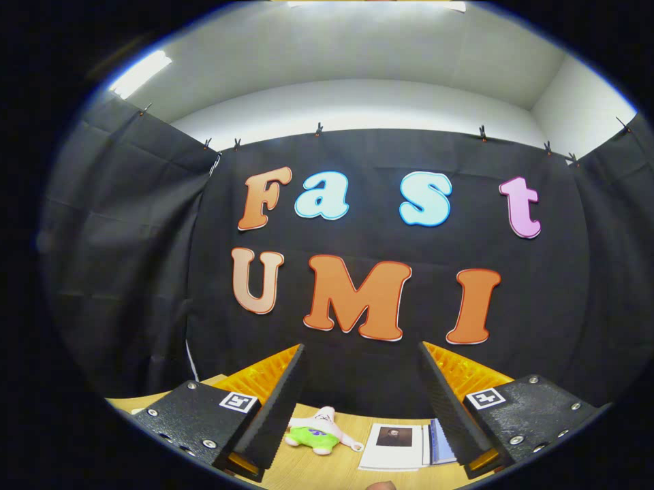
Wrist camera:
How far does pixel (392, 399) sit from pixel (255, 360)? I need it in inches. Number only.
23.7
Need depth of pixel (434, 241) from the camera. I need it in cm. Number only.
71.4
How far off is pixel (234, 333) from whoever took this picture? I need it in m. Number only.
0.904
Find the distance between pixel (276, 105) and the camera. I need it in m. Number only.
1.477
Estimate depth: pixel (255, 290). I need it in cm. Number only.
90.7
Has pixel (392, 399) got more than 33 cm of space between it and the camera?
yes
